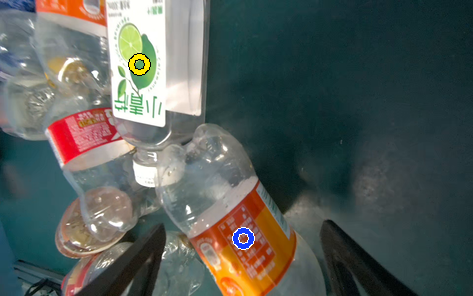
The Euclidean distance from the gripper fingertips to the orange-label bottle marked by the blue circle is 1 centimetre.
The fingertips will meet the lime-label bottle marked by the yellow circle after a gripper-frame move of 6 centimetres left, 8 centimetres up and 5 centimetres forward.
